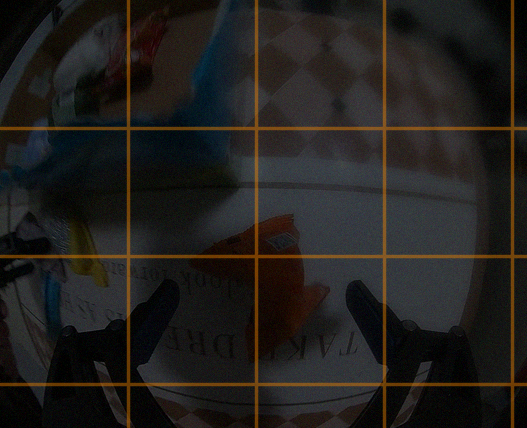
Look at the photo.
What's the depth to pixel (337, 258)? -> 145 mm
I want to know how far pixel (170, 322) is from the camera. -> 148 mm
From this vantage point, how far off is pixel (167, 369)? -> 150 mm
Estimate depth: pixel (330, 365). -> 147 mm
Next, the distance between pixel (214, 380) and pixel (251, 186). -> 183 mm
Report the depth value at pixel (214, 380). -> 150 mm
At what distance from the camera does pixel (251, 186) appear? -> 145 mm
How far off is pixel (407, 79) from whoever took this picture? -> 139 mm
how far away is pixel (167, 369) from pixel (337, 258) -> 194 mm
